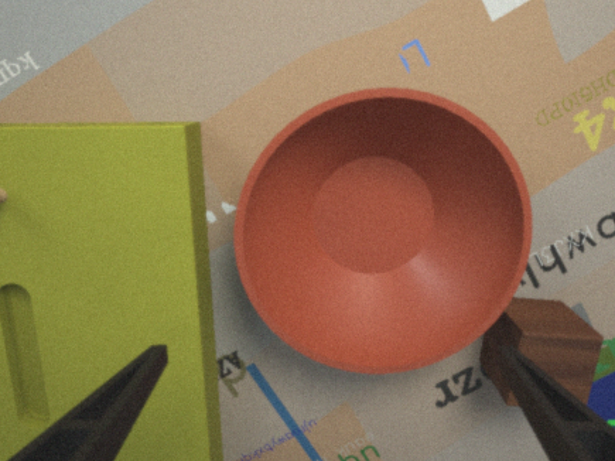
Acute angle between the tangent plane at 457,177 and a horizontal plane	47 degrees
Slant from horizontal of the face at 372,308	47 degrees
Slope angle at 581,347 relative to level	0 degrees
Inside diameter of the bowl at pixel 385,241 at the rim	10.6 cm
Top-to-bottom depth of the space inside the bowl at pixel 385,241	3.2 cm
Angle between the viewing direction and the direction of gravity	18 degrees
